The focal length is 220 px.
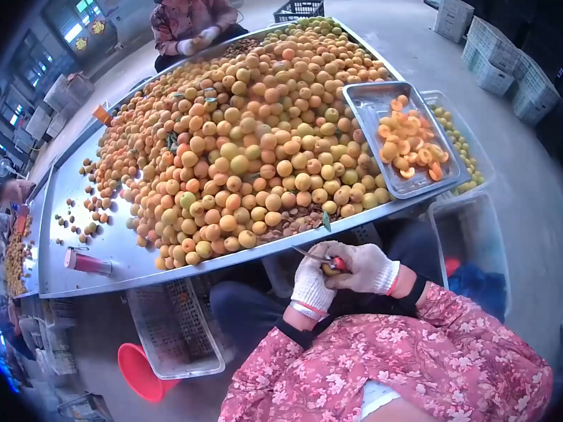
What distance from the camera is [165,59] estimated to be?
2.880 ft

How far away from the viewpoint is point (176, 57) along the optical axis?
0.862 metres

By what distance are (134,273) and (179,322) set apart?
1.559ft

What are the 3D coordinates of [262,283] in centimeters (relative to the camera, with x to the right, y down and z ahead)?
(-5.7, 21.6, 61.8)

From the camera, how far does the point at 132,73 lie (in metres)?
1.904

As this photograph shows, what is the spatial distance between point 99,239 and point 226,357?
2.211ft

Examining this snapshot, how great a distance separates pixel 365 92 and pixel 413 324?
599 mm

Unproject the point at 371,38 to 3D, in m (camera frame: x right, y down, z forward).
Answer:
(0.756, -1.469, 1.285)

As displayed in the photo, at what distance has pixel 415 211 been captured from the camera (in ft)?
2.921

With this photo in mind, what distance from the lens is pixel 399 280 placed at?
30.8cm

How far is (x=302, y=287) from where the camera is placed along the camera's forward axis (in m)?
0.337

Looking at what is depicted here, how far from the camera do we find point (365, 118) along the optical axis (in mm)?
518

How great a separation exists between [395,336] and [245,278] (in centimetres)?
45.4

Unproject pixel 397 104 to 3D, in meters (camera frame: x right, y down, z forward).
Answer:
(0.340, -0.315, 0.517)

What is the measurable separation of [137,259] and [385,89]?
0.966 meters

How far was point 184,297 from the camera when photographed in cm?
93.3

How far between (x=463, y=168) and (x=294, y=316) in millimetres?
596

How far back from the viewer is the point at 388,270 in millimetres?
320
